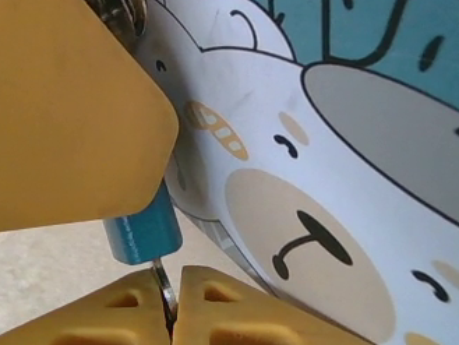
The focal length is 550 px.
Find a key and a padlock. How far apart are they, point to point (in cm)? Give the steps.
Key: pixel (165, 288), depth: about 8.4 cm
Padlock: pixel (144, 231), depth: about 8.2 cm
Offset across the image: about 1.0 cm
Depth offset = 8.4 - 8.2 = 0.2 cm
Straight-line distance = sqrt(offset across the image^2 + depth offset^2) = sqrt(1.0^2 + 0.2^2) = 1.0 cm
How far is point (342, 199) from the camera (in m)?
0.06
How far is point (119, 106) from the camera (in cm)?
6.8
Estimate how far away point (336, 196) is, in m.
0.06
